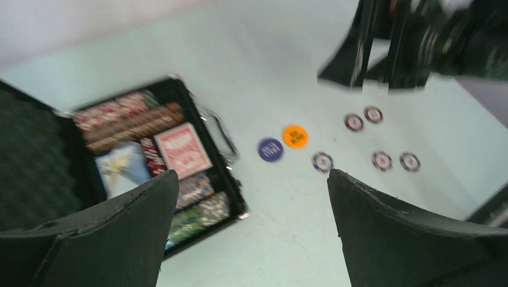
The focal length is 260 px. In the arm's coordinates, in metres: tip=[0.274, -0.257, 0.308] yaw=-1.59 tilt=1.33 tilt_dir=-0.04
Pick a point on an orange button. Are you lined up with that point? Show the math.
Orange button: at (295, 136)
Spot straight below the gripper: (234, 235)
Gap right in the picture ≈ 0.112 m
Gap up in the picture ≈ 0.184 m
Picture right, in the arm's axes = (cos(yaw), sin(yaw)) = (cos(-1.59), sin(-1.59)) = (-0.019, -1.000)
Picture up, in the arm's axes = (-sin(yaw), cos(yaw)) = (1.000, -0.019)
Move = gap right · picture right + gap up · picture up = 0.112 · (-0.019, -1.000) + 0.184 · (1.000, -0.019) = (0.182, -0.115) m
Target = tip + move = (0.274, -0.257) + (0.182, -0.115) = (0.456, -0.372) m
Length of the move = √(0.182² + (-0.115)²) = 0.215 m
Lined up (within 0.02 m)? 0.215 ≥ 0.02, so no
